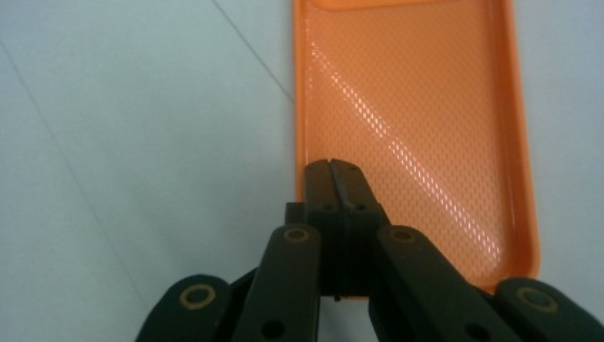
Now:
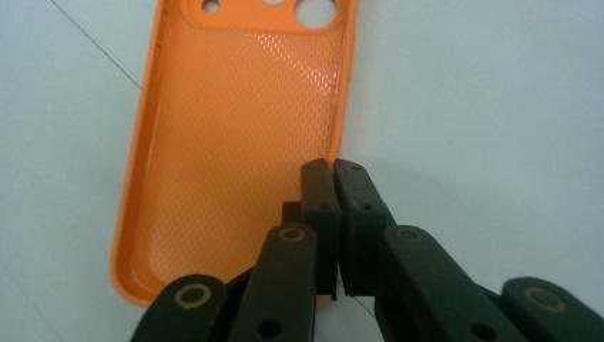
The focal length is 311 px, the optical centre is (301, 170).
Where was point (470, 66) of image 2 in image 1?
out of view
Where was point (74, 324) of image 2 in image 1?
[152, 273]
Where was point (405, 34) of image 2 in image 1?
[543, 45]
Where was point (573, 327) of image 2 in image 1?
on the gripper
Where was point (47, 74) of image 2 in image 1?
[161, 23]
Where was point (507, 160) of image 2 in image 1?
out of view
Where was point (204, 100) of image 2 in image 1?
[322, 75]
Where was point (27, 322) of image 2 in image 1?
[106, 262]
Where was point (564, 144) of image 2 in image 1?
out of view
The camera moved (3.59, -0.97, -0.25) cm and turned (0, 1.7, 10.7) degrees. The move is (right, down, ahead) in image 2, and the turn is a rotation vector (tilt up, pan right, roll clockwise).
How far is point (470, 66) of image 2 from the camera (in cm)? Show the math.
Match in image 1: out of view, so can't triangulate
Depth by eye ≈ 11.3 cm
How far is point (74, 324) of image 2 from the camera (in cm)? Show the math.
Match in image 1: (152, 273)
Lens distortion: small
Corrected for the turn = (152, 273) rotated by (0, -1.7, -10.7) degrees = (163, 302)
Disparity in x = 163 - 74 = 89 px
Pixels from centre = 163 - 301 = -138 px
Depth = (focal length × move right - pixels from centre × move ahead) / disparity = (311 × 3.59 - (-138) × (-0.25)) / 89 = (1116.49 - 34.5) / 89 = 1081.99 / 89 = 12.2 cm
